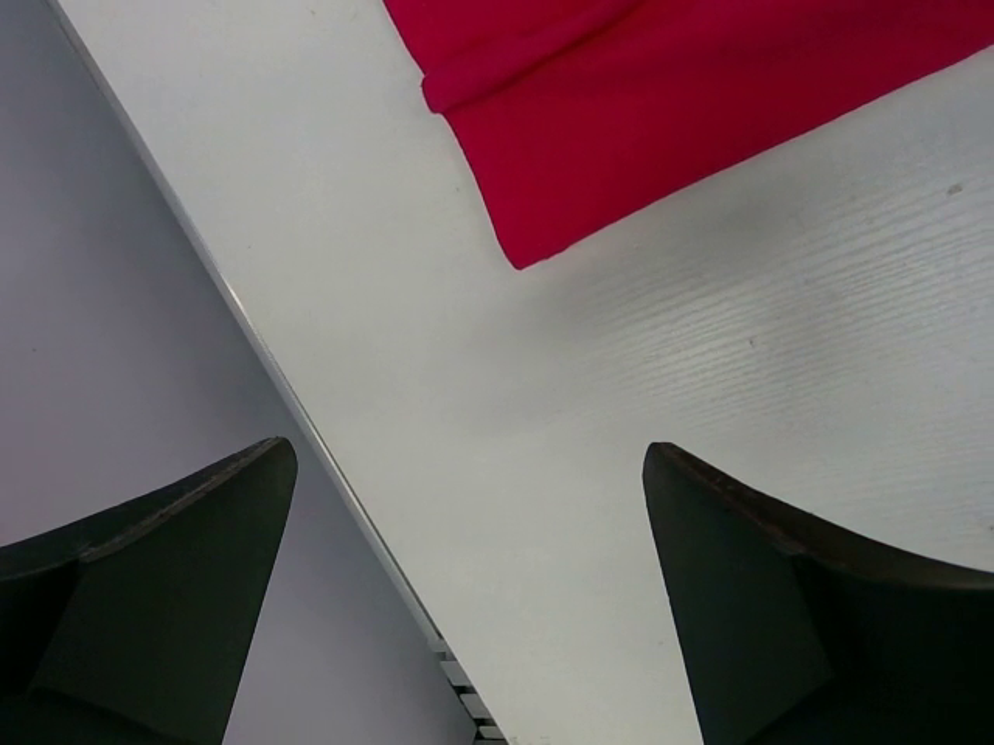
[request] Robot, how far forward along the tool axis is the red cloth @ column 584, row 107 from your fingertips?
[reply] The axial distance from the jaws to the red cloth @ column 584, row 107 is 0.12m.
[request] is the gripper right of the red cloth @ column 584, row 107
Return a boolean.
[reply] False
